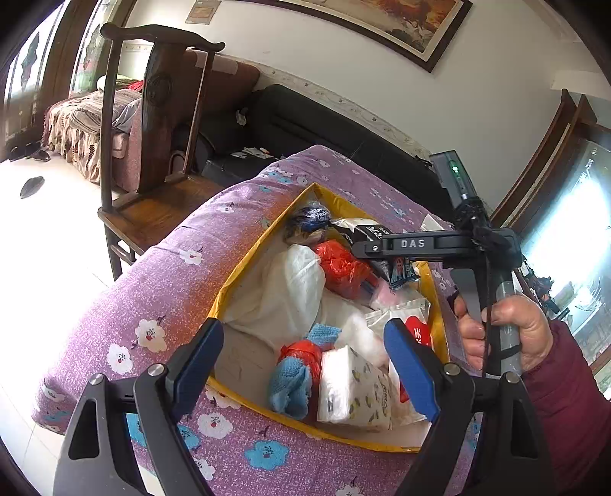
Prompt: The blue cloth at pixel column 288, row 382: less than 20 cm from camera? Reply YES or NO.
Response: YES

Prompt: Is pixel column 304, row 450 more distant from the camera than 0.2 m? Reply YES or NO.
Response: NO

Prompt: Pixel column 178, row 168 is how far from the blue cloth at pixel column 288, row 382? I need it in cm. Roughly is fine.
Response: roughly 139 cm

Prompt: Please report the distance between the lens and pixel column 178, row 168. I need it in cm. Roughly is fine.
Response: roughly 116 cm

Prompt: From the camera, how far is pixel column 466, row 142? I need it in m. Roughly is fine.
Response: roughly 1.40 m

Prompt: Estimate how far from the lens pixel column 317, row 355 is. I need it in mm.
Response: roughly 152 mm

